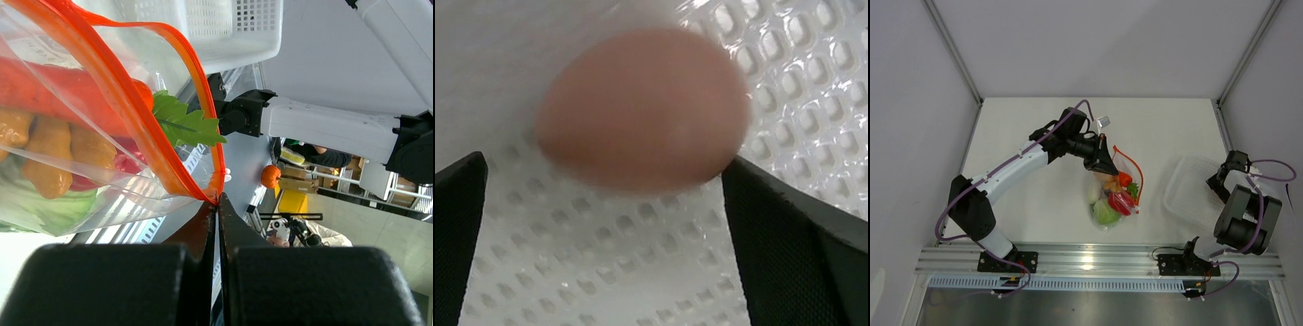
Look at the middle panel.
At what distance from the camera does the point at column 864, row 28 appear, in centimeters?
Looks like 14.9 centimeters.
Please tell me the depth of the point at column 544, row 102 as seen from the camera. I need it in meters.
The point at column 544, row 102 sits about 0.148 meters away.
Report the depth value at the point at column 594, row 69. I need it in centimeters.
The depth is 14.0 centimeters.
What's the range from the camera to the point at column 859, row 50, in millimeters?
Roughly 152 millimeters from the viewpoint.
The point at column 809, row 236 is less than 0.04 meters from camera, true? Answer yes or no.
No
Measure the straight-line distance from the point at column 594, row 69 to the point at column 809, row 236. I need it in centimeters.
They're about 8.3 centimeters apart.
